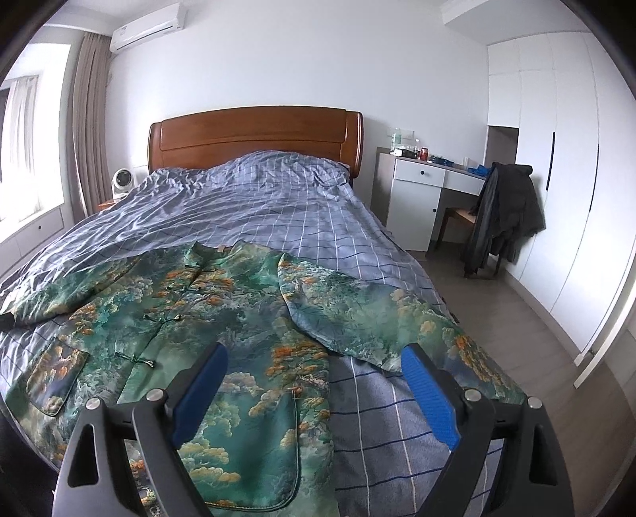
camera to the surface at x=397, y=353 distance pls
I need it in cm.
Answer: 31.9 centimetres
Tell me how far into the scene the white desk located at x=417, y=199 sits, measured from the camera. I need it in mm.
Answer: 1670 millimetres
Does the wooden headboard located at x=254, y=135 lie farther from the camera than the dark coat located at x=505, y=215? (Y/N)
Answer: Y
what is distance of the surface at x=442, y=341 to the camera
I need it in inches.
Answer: 12.7 inches
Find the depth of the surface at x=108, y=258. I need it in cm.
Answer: 57.6 centimetres
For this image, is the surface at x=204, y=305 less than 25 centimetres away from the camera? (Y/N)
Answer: N
